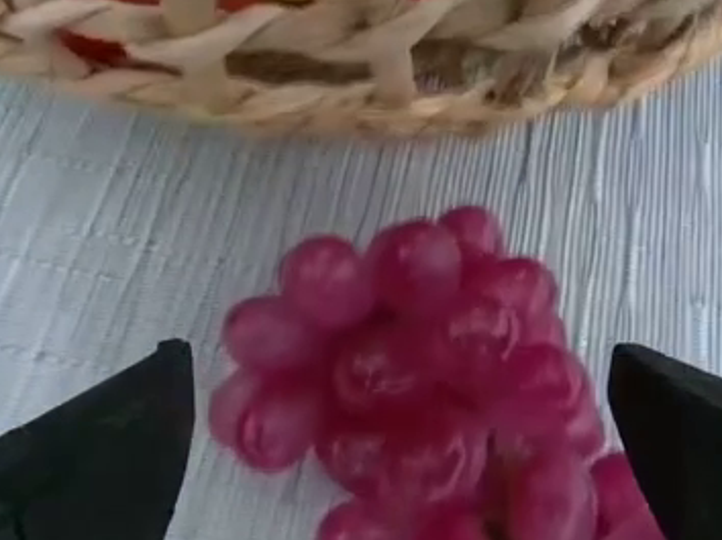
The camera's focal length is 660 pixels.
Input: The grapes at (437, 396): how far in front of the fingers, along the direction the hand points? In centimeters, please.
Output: 0.9 cm
